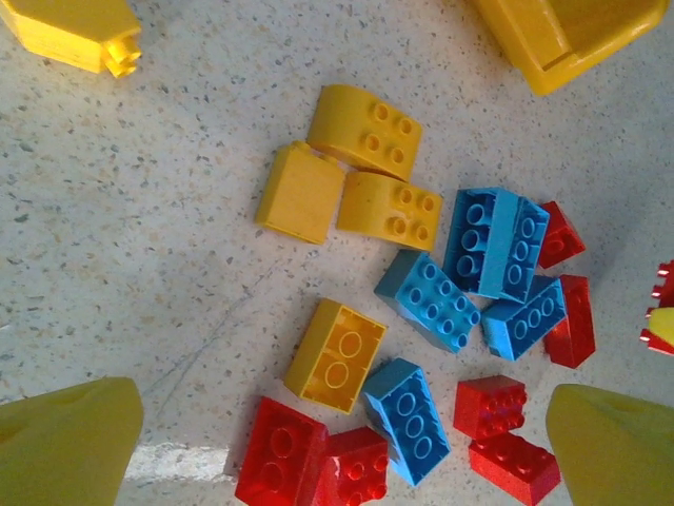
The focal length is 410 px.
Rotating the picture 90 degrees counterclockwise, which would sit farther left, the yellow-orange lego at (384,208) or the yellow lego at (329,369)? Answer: The yellow-orange lego.
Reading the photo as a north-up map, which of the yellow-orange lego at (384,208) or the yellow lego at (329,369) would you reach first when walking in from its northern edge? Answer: The yellow-orange lego.
